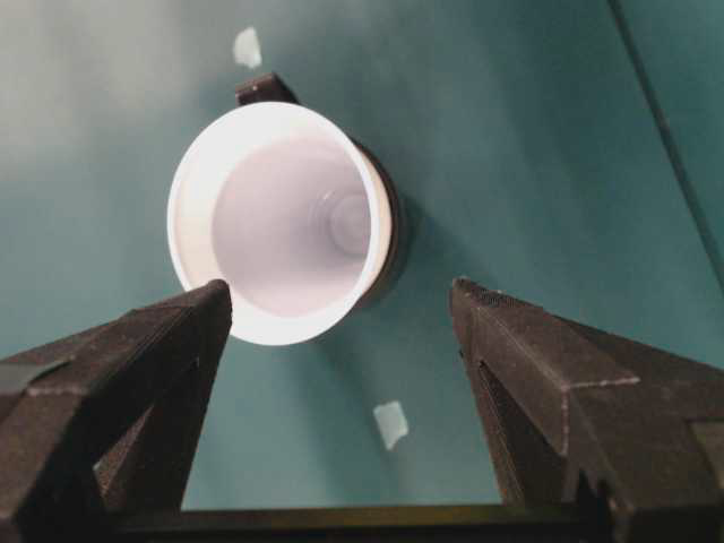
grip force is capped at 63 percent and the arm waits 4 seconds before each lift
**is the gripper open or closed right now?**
open

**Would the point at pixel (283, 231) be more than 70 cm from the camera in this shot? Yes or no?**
No

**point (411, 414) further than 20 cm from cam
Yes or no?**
Yes

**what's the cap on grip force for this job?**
the grip force is capped at 63 percent.

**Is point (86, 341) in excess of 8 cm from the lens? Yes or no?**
Yes

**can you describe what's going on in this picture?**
a gripper with two dark fingers is reaching down over a green surface, seen from above. a round, open container with a pale inside and a dark outside sits just ahead of the fingers, and it looks empty. there are also a couple of small pale patches on the surface and a dark line running down the right side.

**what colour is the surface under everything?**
dark green, a bit teal

